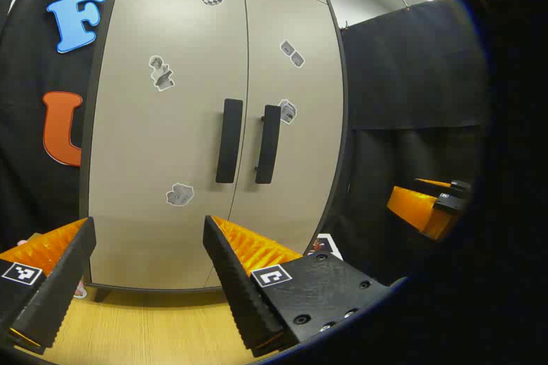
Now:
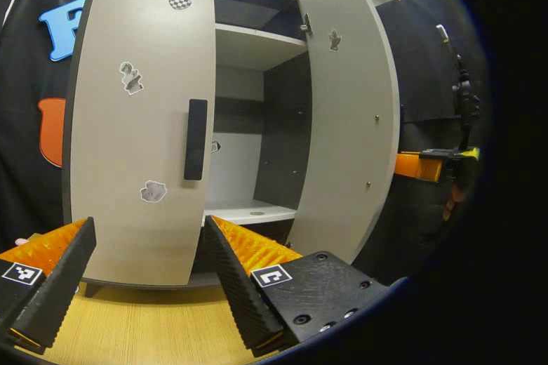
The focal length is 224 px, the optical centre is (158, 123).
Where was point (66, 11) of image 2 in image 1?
[75, 2]
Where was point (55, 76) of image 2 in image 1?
[62, 68]
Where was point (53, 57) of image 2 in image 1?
[60, 49]
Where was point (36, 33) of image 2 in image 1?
[43, 23]
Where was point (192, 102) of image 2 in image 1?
[227, 101]
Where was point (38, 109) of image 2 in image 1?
[42, 103]
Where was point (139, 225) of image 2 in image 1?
[162, 230]
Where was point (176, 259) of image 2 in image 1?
[196, 263]
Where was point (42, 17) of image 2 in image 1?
[50, 8]
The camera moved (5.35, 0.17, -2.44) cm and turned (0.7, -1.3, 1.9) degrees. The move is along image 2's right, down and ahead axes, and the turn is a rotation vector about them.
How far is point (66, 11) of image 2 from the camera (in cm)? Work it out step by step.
Match in image 1: (75, 2)
Lens distortion: too large to triangulate
Depth: about 76.6 cm
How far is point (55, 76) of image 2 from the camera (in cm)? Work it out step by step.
Match in image 1: (62, 68)
Lens distortion: too large to triangulate
Depth: about 75.5 cm
